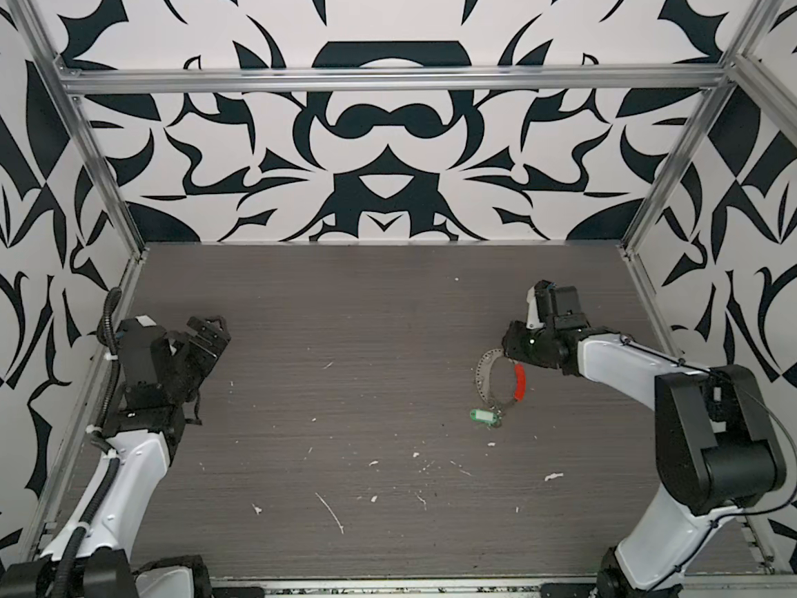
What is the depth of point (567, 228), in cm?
125.6
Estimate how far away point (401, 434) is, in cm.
93.7
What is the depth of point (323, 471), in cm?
89.4
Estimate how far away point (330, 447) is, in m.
0.921
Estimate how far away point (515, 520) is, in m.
0.841
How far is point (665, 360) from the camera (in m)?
0.588
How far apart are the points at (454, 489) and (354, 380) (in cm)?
26.8
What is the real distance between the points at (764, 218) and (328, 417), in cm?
81.9
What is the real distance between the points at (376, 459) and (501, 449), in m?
0.220
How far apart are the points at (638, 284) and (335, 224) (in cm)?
71.6
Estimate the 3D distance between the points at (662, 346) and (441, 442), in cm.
52.5
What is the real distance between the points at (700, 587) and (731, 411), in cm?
41.9
